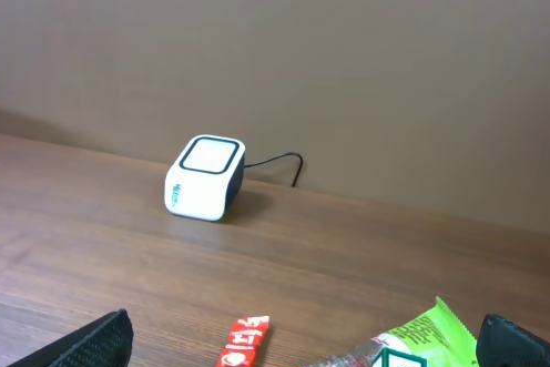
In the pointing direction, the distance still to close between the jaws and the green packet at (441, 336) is 0.148 metres.
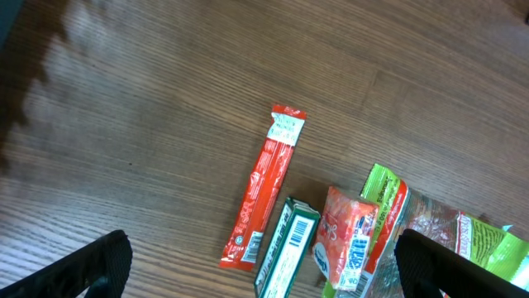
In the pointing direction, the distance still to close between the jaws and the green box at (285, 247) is 0.094 metres.
